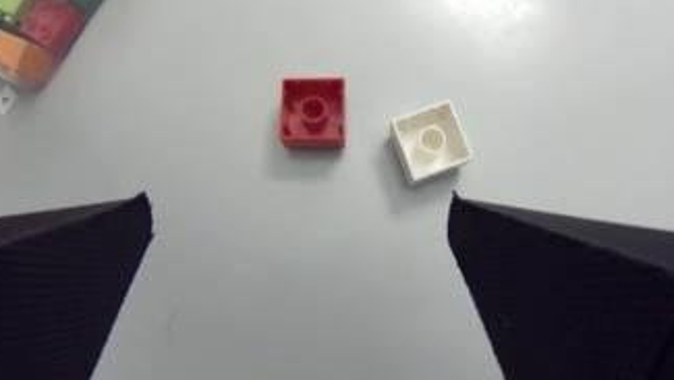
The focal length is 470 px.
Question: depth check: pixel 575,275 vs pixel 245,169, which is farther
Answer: pixel 245,169

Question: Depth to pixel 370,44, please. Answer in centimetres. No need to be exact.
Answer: 25 cm

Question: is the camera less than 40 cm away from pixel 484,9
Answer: yes

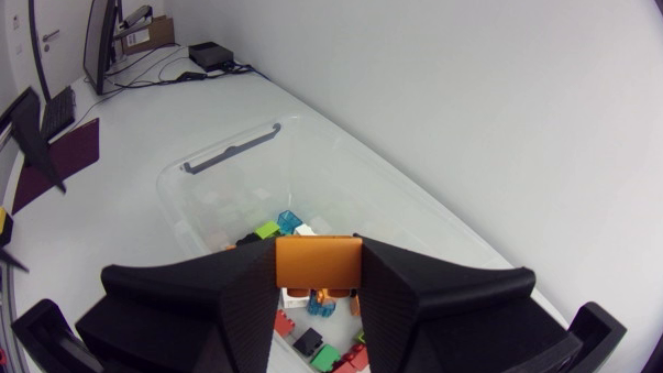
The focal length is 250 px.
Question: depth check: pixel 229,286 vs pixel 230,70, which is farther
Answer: pixel 230,70

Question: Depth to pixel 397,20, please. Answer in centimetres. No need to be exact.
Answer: 38 cm

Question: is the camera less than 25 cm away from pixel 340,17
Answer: no

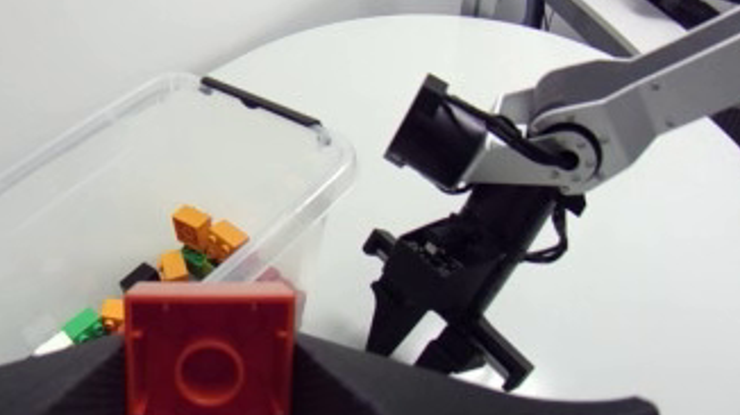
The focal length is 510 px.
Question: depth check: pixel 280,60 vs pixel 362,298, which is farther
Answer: pixel 280,60

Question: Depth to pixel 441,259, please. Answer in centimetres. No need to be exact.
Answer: 31 cm

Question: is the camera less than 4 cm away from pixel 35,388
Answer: no

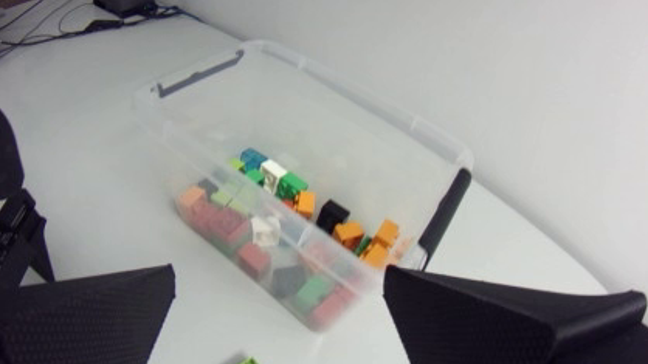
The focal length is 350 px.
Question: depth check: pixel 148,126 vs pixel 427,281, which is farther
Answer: pixel 148,126

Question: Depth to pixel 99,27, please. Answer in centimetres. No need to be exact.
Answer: 73 cm

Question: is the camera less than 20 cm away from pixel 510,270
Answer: no

